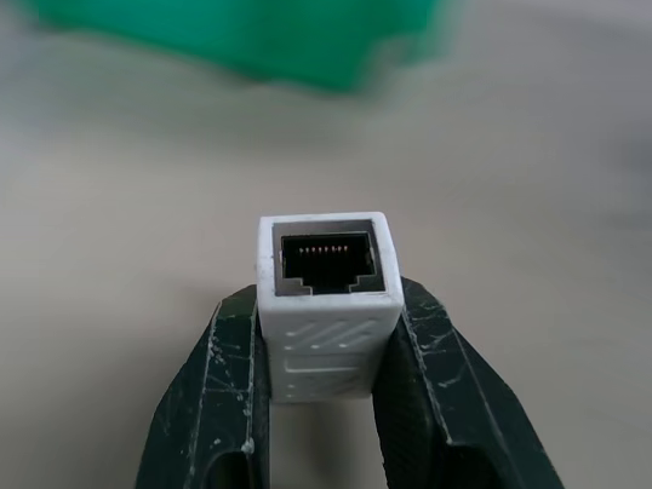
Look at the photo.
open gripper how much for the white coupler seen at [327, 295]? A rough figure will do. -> About 2 cm.
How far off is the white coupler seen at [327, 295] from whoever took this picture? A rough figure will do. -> About 7 cm.
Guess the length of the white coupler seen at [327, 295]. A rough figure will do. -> About 3 cm.
